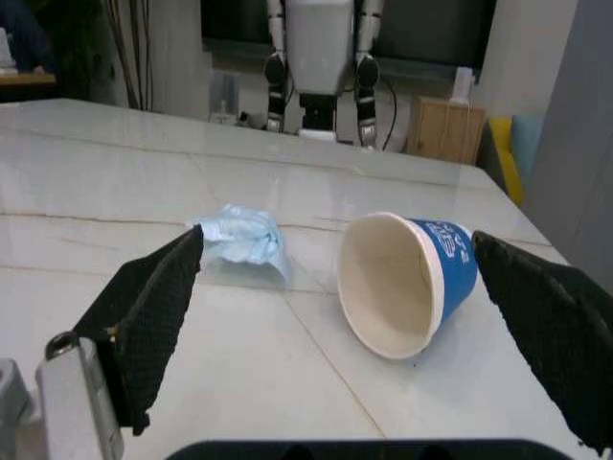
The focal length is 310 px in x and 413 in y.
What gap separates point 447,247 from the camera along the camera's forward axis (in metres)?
0.267

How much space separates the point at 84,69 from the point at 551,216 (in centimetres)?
339.2

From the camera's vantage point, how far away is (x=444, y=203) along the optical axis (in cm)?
54.8

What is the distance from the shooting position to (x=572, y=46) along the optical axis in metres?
1.252

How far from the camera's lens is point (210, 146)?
71.4cm

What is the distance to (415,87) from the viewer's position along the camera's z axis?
226.4 centimetres

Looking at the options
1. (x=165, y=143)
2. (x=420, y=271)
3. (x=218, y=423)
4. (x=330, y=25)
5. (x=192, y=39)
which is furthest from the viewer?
(x=192, y=39)

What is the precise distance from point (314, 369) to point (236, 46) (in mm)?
2471

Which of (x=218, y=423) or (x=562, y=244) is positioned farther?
(x=562, y=244)

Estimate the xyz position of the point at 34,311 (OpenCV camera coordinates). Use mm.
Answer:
(-225, 49, 254)

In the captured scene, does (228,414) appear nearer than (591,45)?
Yes

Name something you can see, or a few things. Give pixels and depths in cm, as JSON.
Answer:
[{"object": "pale-blue tissue", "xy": [243, 241], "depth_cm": 33.9}, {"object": "blue-white paper cup", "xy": [407, 278], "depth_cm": 24.8}]

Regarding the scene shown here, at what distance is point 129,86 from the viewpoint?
2.465 metres

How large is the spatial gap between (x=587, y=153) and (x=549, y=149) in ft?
0.729

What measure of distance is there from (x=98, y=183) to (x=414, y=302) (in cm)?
48.1

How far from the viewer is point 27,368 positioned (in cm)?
21.1

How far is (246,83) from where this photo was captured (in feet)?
8.289

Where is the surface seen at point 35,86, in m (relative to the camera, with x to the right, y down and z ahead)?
(-1.462, -0.596, 1.662)
